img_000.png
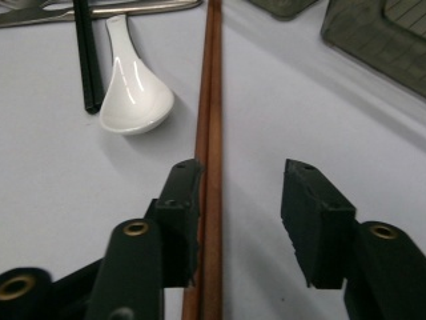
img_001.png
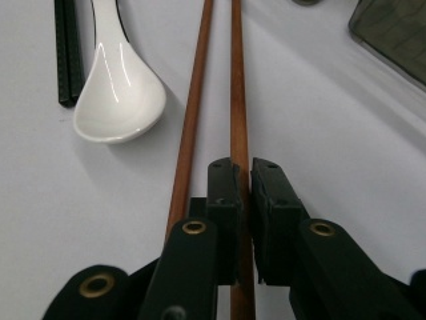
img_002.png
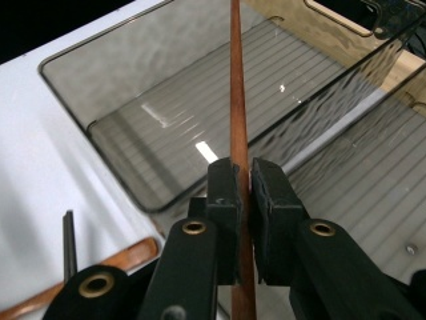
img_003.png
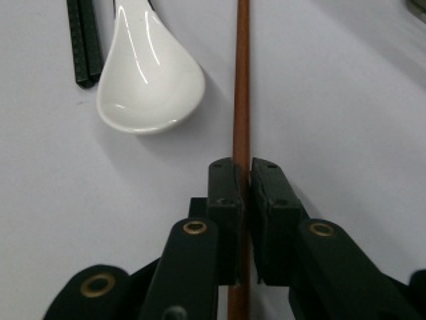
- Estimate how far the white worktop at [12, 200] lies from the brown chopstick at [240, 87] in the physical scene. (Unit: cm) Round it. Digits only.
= 10
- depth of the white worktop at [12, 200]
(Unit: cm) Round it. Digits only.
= 11
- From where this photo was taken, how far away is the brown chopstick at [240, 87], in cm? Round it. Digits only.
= 13
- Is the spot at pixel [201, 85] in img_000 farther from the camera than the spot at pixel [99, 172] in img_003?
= Yes.
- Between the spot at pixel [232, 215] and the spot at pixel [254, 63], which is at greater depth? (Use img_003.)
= spot at pixel [254, 63]
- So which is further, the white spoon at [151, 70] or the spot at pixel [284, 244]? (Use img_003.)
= white spoon at [151, 70]
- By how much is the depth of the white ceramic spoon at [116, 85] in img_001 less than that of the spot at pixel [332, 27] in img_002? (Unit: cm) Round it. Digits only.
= 15
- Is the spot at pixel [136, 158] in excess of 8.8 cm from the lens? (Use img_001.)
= Yes.
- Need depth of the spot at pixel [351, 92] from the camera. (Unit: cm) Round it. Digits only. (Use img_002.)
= 23
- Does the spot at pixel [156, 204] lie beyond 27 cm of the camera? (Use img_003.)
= No.
